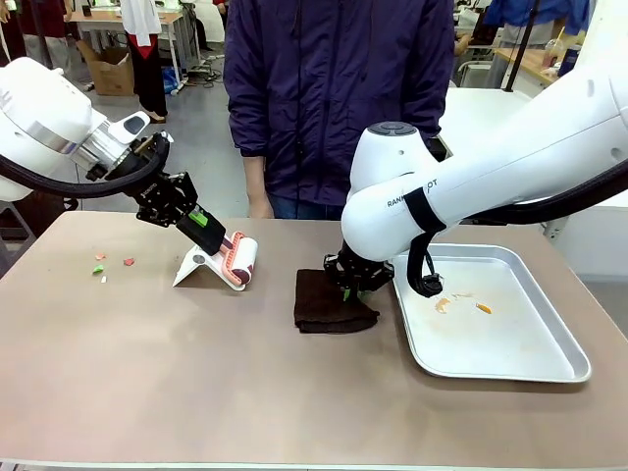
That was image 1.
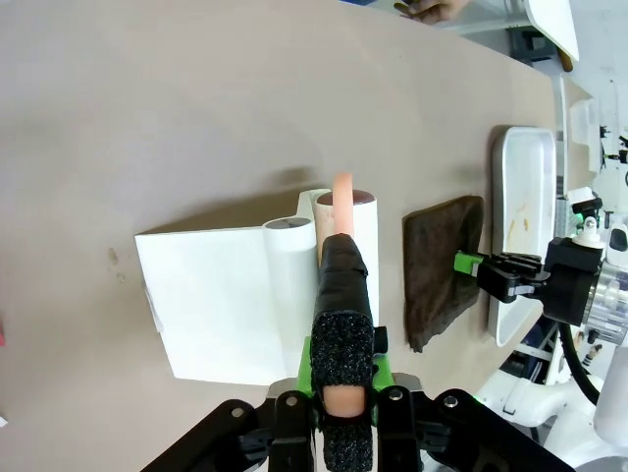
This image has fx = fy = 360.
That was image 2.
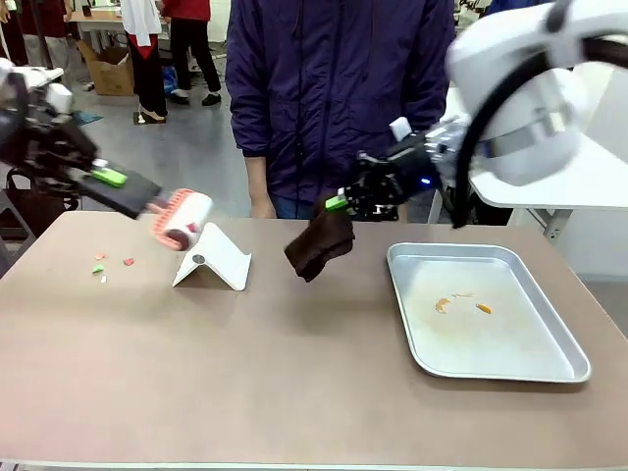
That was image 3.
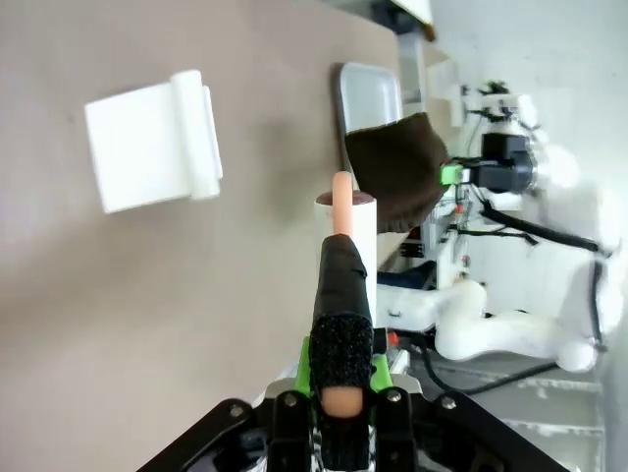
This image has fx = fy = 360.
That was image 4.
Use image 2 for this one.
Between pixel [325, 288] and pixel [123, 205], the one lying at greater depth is pixel [123, 205].
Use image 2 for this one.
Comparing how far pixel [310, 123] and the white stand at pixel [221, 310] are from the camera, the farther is pixel [310, 123].
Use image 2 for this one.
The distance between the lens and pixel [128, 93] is 17.8 cm.
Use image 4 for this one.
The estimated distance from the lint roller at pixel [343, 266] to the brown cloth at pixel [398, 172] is 33.5 cm.
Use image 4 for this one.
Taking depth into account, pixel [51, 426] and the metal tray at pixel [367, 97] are 80.3 cm apart.
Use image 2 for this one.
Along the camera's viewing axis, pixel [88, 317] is 18.4 cm out.
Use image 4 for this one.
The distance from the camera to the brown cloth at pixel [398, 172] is 44.5 cm.
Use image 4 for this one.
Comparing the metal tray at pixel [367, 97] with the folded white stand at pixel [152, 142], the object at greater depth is the metal tray.
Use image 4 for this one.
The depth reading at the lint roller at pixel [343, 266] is 14.0 cm.
